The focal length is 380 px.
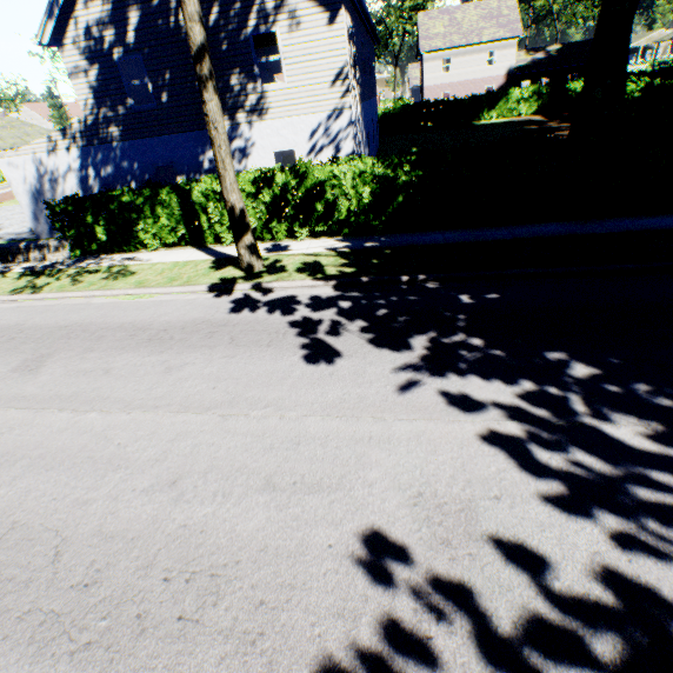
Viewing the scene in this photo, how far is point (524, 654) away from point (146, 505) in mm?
4085

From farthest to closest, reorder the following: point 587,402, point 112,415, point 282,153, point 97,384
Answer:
1. point 282,153
2. point 97,384
3. point 112,415
4. point 587,402

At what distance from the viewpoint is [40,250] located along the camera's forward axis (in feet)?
43.5

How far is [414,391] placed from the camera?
576 centimetres

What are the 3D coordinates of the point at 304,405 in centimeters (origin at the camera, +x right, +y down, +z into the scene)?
(-50, 104, 576)

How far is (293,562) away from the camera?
12.7 feet

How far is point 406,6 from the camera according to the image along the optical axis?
50310 millimetres

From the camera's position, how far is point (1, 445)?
225 inches

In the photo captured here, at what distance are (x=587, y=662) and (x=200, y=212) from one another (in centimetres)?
1301

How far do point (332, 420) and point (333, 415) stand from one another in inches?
3.7

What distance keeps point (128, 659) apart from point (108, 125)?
658 inches

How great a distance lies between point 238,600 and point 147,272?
10.0 meters

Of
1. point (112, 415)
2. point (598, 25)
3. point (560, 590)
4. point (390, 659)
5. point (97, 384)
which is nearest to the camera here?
point (390, 659)

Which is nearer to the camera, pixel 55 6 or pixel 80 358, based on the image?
pixel 80 358

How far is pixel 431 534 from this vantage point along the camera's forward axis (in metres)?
3.98

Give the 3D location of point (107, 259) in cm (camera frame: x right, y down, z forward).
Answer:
(-804, -271, 1281)

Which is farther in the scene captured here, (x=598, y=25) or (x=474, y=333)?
(x=598, y=25)

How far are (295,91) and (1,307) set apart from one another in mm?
11385

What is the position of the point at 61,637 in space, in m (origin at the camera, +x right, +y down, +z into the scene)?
(-2.56, 2.79, 3.53)

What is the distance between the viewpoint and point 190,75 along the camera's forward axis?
41.4 ft

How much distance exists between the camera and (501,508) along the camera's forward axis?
413 cm

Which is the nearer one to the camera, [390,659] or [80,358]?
[390,659]

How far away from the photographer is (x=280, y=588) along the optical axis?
3692mm
